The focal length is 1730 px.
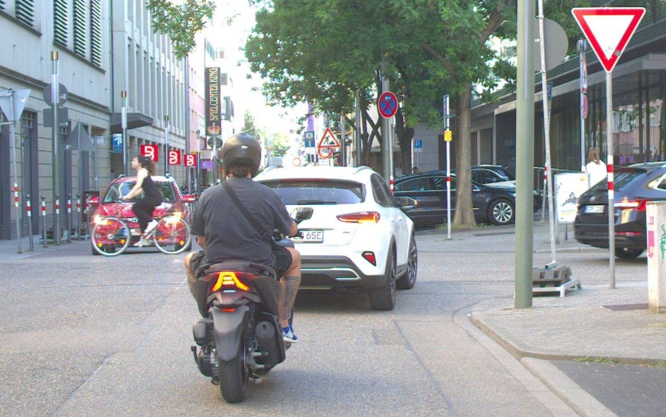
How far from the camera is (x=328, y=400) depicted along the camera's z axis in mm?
11197

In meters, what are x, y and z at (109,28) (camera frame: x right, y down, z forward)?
(-8.30, -6.63, 64.26)

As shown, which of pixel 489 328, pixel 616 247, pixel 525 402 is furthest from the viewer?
pixel 616 247

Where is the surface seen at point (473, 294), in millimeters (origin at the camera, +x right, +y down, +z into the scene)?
(1644, 996, 20300)

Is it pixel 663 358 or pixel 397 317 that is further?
pixel 397 317

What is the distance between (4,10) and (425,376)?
30.5 m

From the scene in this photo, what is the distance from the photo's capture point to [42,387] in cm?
1183

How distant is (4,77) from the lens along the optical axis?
1623 inches

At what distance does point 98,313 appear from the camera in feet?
59.2

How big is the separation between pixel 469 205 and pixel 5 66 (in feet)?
37.7

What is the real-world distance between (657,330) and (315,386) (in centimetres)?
415

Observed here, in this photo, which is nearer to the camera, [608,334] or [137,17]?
[608,334]

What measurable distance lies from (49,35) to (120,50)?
1918 cm

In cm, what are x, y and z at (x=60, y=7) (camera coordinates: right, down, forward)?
(-795, -582, 5068)

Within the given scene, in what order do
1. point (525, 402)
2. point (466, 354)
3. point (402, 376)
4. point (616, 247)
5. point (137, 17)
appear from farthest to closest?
point (137, 17) → point (616, 247) → point (466, 354) → point (402, 376) → point (525, 402)

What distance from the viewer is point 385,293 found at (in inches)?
696

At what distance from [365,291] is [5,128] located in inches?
990

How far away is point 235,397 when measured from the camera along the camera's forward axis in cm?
1063

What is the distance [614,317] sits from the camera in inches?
646

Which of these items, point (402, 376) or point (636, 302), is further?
point (636, 302)

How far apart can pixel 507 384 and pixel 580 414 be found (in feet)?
4.83

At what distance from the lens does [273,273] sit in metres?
10.9

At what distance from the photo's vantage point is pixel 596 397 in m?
11.4
